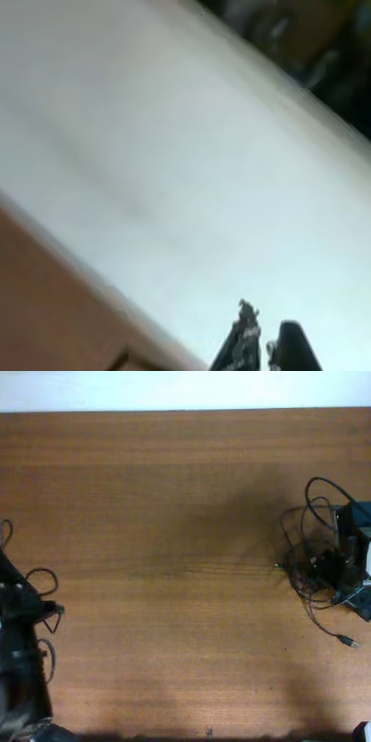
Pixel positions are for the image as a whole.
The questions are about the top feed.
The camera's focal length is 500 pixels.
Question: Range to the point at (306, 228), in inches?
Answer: 25.0 inches

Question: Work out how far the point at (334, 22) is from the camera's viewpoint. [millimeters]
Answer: 1934 millimeters

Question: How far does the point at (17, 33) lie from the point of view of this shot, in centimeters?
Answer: 72.9 centimeters

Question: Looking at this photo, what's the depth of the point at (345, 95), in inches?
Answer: 77.6 inches

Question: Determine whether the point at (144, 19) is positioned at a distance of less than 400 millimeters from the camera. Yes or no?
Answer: no

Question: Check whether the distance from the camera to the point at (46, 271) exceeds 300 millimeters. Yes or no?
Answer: yes

